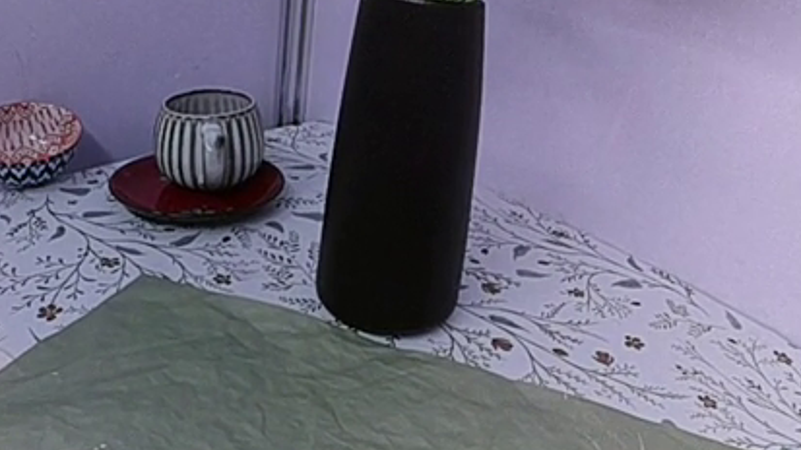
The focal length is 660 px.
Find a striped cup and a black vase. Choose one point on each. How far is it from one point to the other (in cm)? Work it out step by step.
Striped cup: pixel (206, 134), depth: about 51.6 cm
Black vase: pixel (410, 115), depth: about 35.4 cm
Gap in the image plane: about 15.0 cm
Depth gap = 51.6 - 35.4 = 16.2 cm
Straight-line distance = sqrt(gap in the image plane^2 + depth gap^2) = sqrt(15.0^2 + 16.2^2) = 22.1 cm
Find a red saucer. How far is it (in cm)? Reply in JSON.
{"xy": [138, 185], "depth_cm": 56.8}
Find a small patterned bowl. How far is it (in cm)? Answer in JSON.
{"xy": [26, 140], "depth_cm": 62.5}
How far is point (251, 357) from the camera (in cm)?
39.5
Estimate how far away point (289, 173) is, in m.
0.656
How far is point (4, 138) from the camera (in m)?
0.611
